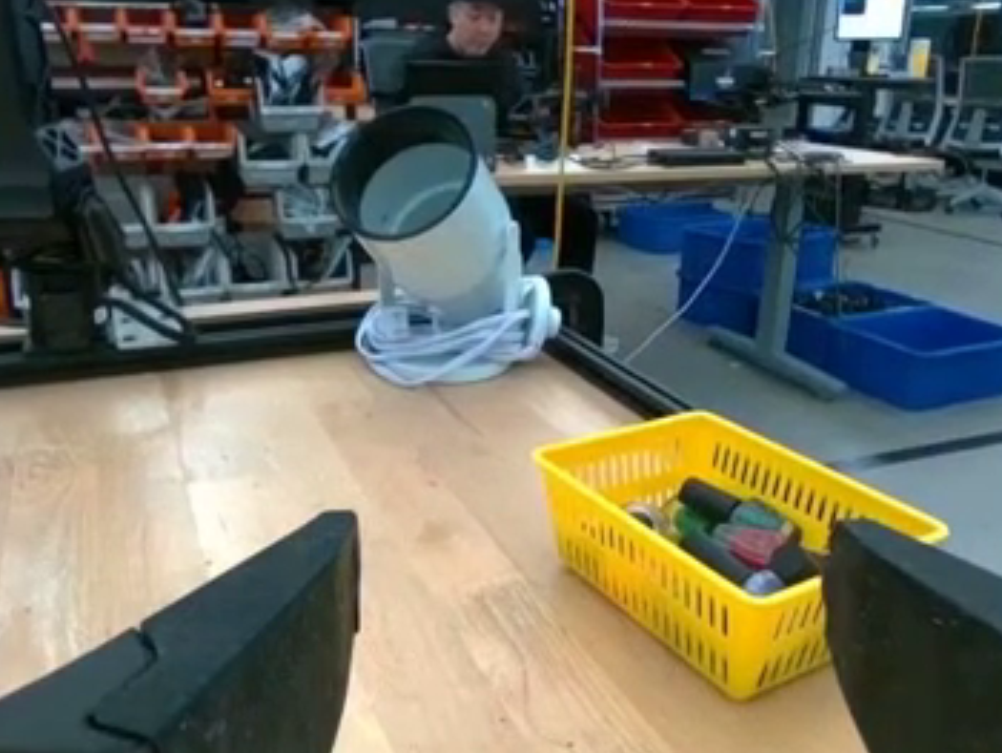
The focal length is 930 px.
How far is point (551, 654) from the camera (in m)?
0.387
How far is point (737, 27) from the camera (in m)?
4.669
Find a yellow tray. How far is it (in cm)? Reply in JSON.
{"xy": [748, 639], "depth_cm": 34.3}
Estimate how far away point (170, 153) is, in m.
2.132
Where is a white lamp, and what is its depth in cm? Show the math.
Location: (462, 319)
Endpoints: (359, 130), (483, 378)
Size in pixels = √((483 - 359)² + (378 - 130)²) = 277 px
True size ≈ 20.1 cm
Distance from the camera = focal length · true size / size in pixels = 930 · 20.1 / 277 = 67.5 cm
